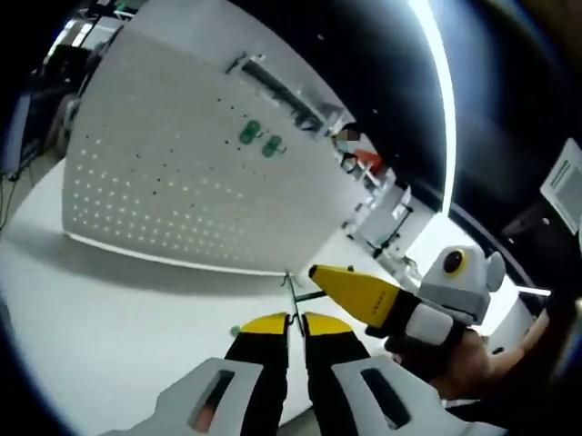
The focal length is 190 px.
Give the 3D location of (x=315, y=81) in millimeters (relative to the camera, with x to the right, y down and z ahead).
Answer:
(351, -2346, 2584)

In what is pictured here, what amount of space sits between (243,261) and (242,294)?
0.088m

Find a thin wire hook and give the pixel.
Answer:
(295, 301)

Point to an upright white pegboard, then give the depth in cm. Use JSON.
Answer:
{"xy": [182, 190], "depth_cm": 28.8}

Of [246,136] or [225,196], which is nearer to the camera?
[246,136]

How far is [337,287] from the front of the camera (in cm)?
9.6

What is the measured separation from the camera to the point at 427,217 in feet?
14.950

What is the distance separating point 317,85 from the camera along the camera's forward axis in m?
2.665

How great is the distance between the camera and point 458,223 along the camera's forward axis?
3942mm

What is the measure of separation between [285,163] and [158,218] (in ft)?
0.868

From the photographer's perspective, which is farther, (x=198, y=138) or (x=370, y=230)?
(x=370, y=230)

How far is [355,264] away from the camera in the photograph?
50.54 inches

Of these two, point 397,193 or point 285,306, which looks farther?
point 397,193

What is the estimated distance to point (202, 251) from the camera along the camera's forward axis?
0.389m

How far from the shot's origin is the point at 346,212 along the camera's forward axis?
598 mm

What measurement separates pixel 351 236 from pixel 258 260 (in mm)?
1798

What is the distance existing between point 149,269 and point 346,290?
1.261 ft

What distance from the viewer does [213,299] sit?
0.363 metres

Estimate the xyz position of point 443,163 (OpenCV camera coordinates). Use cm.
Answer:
(299.7, -117.2, 290.0)
